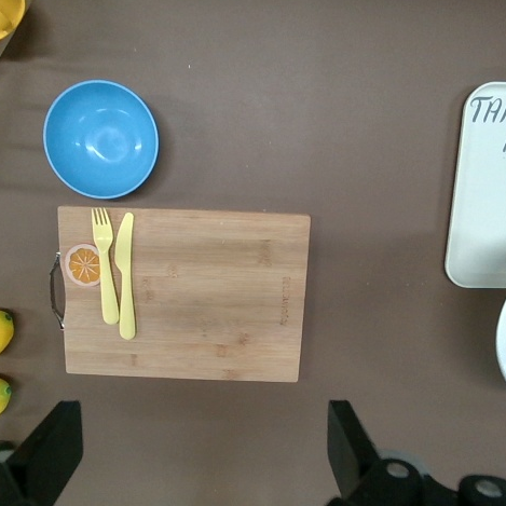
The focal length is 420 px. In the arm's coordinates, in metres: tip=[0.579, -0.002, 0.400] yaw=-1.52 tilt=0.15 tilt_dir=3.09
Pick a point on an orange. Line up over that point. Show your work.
Orange: at (81, 263)
Where the gripper would land: (228, 229)
Error right in the image ≈ -0.195 m
Error up in the image ≈ -0.041 m
Image right, in the arm's axes = (cos(yaw), sin(yaw)) = (cos(-1.52), sin(-1.52)) = (0.051, -0.999)
Image up, in the arm's axes = (-sin(yaw), cos(yaw)) = (0.999, 0.051)
Move = error right * image right + error up * image up = -0.195 * (0.051, -0.999) + (-0.041) * (0.999, 0.051) = (-0.051, 0.193) m
Target = tip + move = (0.579, -0.002) + (-0.051, 0.193) = (0.528, 0.191) m
Distance to move = sqrt((-0.051)^2 + 0.193^2) = 0.200 m
Already lined up (within 0.02 m)? 0.200 >= 0.02, so no
